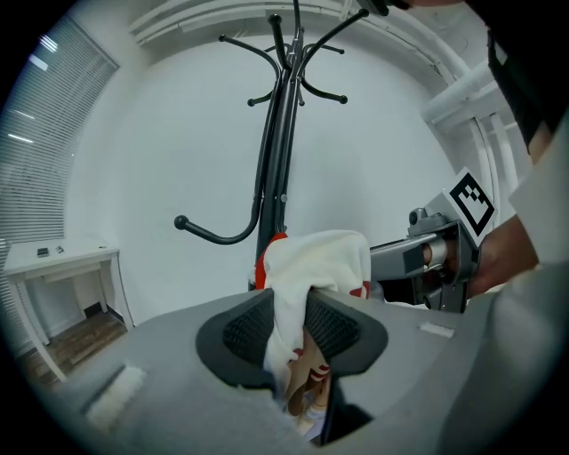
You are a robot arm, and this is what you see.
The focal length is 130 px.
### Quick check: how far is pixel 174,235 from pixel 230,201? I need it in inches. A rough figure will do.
14 inches

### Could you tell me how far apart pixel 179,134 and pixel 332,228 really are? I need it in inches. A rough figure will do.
37 inches

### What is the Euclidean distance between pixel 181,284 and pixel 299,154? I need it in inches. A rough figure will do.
34 inches

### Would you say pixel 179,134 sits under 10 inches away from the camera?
Nope

